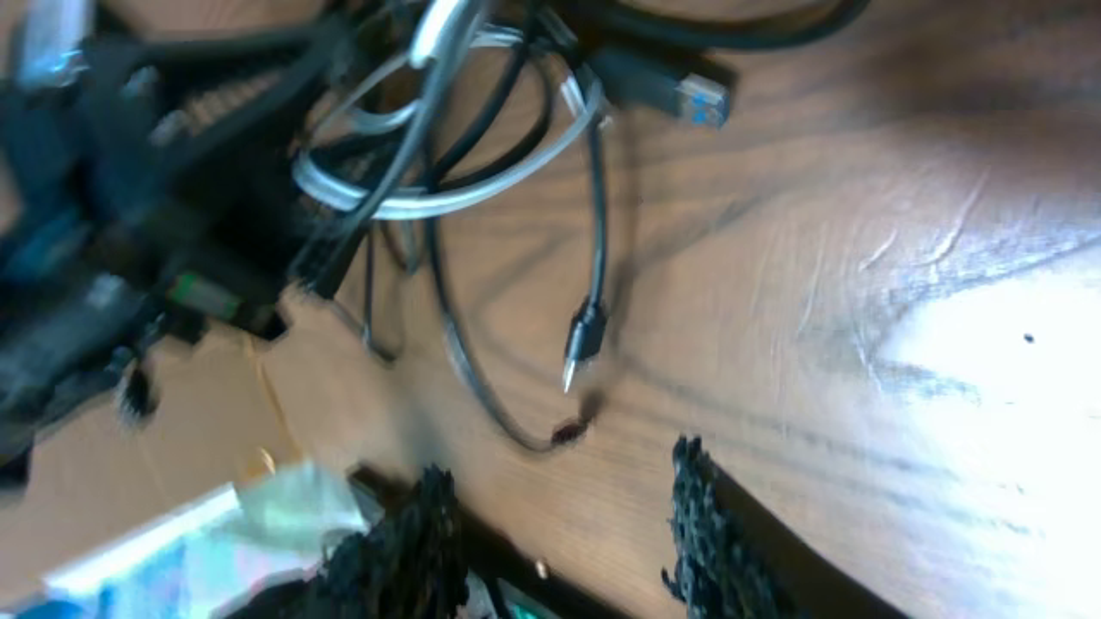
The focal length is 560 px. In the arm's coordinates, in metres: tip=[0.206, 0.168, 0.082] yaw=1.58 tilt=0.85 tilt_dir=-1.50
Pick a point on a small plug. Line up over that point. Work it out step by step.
Small plug: pixel (590, 318)
Going straight down, the gripper lands at: (812, 329)
Gap right in the image ~ -0.077 m
Gap up in the image ~ -0.026 m
Image right, in the arm's axes = (cos(yaw), sin(yaw)) = (cos(1.58), sin(1.58)) = (-0.009, 1.000)
Image up, in the arm's axes = (-sin(yaw), cos(yaw)) = (-1.000, -0.009)
Move = gap right * image right + gap up * image up = -0.077 * (-0.009, 1.000) + (-0.026) * (-1.000, -0.009) = (0.027, -0.077) m
Goal = tip + move = (0.206, 0.168) + (0.027, -0.077) = (0.233, 0.091) m
Distance to move = sqrt(0.027**2 + (-0.077)**2) = 0.082 m
Lined up before the move (within 0.02 m)? 0.082 >= 0.02, so no
